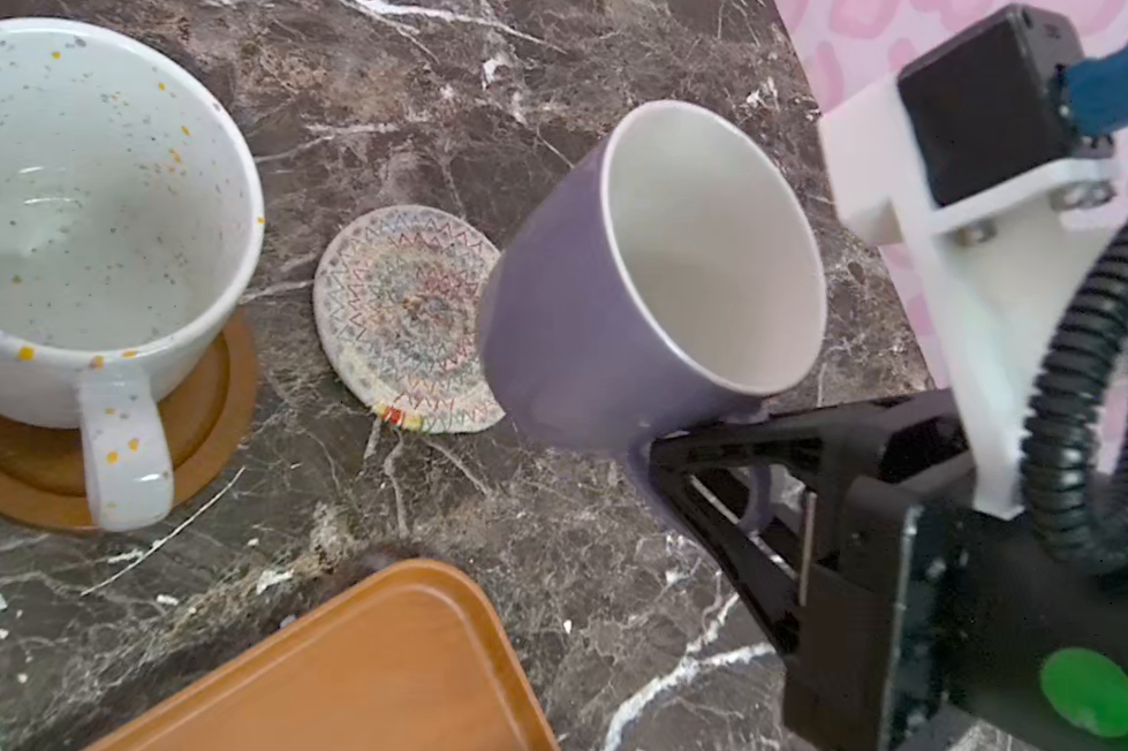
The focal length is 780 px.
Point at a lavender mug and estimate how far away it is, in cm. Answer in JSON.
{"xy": [585, 321], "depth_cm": 21.7}
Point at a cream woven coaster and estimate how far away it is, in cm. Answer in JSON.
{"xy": [393, 310], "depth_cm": 34.6}
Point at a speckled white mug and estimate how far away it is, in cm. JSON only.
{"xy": [59, 237], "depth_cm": 27.8}
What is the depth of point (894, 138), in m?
0.167
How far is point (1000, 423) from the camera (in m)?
0.154
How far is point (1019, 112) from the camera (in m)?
0.149
